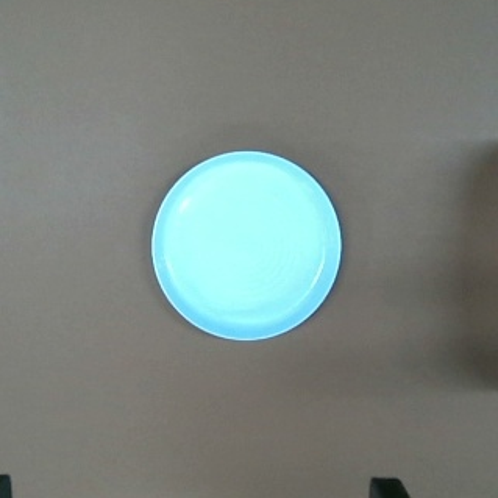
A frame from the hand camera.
[request] How wide must the gripper open to fit around the blue plate?
A. 0.13 metres B. 0.19 metres
[reply] B
